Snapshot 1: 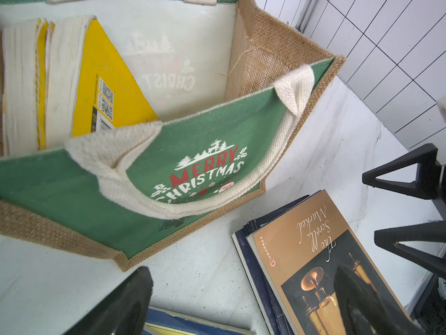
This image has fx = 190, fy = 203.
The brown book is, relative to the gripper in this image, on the right.
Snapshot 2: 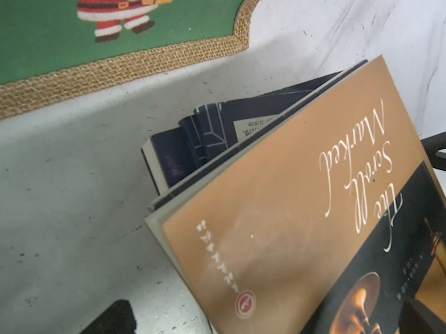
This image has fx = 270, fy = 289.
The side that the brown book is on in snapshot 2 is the right.
